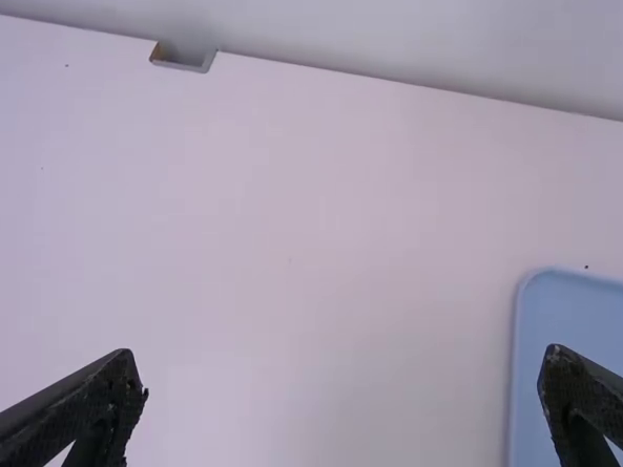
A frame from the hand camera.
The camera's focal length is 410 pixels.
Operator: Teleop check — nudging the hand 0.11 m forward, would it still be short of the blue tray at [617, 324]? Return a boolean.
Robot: True
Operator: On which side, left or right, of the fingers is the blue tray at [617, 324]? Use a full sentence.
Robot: To line up with the blue tray at [617, 324], the gripper must shift right.
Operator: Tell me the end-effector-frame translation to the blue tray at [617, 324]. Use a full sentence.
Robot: In the gripper's frame, the offset from the fingertips to the blue tray at [617, 324] is 0.222 m to the right, 0.145 m down and 0.187 m forward.
